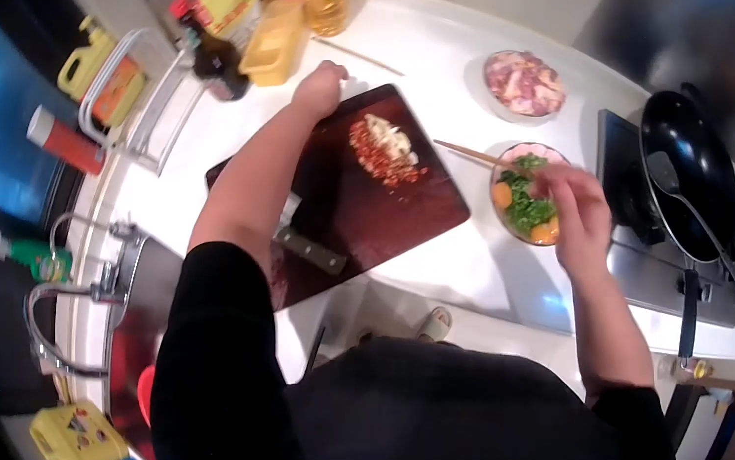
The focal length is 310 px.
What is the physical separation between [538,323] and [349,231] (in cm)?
34.4

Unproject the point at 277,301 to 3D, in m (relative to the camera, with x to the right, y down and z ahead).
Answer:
(-0.144, 0.113, 0.458)

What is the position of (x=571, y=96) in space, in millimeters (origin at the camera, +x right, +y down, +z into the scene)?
(432, -285, 499)

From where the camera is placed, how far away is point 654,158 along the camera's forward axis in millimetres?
382

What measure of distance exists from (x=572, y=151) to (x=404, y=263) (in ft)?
1.29

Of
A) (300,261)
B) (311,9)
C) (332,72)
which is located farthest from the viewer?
(311,9)

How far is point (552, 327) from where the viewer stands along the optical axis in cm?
42.6

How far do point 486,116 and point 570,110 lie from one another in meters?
0.20

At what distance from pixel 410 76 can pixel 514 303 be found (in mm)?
461

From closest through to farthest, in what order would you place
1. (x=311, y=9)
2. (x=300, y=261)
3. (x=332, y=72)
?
(x=332, y=72)
(x=300, y=261)
(x=311, y=9)

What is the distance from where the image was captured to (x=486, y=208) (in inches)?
18.10

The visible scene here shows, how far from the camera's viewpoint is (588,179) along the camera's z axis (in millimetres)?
205

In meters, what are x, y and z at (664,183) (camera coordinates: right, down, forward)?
(0.557, -0.075, 0.362)

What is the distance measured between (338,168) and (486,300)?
321 mm

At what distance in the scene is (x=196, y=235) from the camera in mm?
252

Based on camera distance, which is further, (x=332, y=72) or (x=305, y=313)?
(x=305, y=313)

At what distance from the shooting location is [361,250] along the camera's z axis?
0.46 metres

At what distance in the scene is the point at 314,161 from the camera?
1.615 feet

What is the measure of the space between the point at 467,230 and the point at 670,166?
0.47 metres

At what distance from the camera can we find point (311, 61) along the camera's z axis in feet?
1.84

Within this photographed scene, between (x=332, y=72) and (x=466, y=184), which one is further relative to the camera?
(x=466, y=184)

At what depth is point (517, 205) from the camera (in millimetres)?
430
